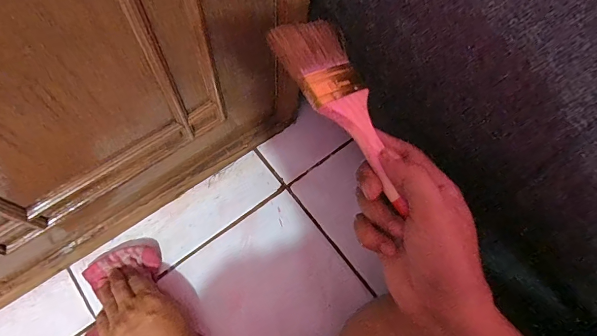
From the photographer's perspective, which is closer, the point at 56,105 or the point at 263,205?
the point at 56,105

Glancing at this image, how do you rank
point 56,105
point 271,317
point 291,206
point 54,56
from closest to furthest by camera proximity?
point 54,56 → point 56,105 → point 271,317 → point 291,206

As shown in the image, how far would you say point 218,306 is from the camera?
1.582ft

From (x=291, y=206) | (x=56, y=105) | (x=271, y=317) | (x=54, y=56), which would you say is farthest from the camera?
(x=291, y=206)

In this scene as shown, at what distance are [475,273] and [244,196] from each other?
366 mm

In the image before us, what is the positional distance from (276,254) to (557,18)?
39.2 cm

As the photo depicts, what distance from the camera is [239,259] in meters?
0.500

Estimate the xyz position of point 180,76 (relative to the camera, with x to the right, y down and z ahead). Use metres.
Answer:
(-0.118, -0.091, 0.367)

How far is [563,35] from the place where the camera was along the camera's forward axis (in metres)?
0.282

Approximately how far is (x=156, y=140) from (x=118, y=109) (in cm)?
7.9

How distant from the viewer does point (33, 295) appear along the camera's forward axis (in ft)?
1.544

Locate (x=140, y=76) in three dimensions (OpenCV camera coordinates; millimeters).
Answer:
(-141, -82, 329)

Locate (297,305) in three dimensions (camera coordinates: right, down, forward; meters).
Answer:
(-0.001, 0.181, 0.485)

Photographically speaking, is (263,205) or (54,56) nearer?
(54,56)

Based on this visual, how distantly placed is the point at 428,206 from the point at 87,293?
0.455 metres

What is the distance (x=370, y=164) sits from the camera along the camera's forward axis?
283 mm

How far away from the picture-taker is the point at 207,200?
53.8 centimetres

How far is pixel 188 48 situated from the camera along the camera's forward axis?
34.1 centimetres

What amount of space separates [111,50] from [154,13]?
0.149 ft

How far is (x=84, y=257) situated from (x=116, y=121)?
24.8 centimetres

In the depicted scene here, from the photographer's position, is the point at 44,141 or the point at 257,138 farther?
the point at 257,138

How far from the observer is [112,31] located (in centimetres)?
27.8

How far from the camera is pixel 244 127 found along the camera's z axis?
54.4cm
